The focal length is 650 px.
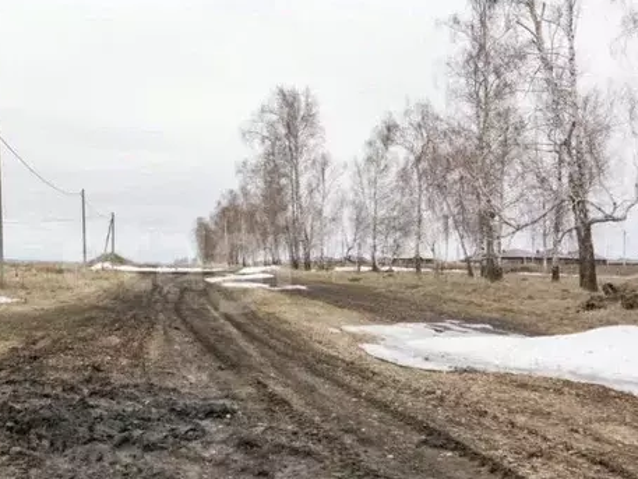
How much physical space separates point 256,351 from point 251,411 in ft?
13.9

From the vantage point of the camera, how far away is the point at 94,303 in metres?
21.3

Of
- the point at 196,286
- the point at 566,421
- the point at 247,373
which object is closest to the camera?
the point at 566,421

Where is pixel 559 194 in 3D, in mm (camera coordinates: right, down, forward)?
(7594, -1410, 23609)

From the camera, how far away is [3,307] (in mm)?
18917

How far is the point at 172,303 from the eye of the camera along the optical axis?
68.3 ft

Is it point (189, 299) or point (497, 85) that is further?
point (497, 85)

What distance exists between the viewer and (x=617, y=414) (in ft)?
24.8

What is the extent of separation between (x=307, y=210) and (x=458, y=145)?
85.8 ft

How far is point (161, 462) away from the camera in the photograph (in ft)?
16.1

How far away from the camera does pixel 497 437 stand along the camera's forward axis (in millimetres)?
6205

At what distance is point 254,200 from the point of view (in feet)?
221

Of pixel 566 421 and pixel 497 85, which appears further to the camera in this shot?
pixel 497 85

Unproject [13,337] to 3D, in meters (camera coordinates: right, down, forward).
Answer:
(-6.09, 1.96, 11.92)

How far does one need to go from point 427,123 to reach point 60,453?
3289cm

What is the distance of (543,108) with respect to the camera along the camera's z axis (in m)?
22.9

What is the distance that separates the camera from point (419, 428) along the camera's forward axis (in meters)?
6.38

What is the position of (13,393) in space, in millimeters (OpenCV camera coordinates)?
(-3548, 1800, 6924)

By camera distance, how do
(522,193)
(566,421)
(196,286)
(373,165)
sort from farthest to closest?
(373,165) → (196,286) → (522,193) → (566,421)

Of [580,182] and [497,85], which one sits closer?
[580,182]

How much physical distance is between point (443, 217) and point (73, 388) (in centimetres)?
3853

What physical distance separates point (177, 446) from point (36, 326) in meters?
10.2

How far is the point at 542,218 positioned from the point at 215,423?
706 inches
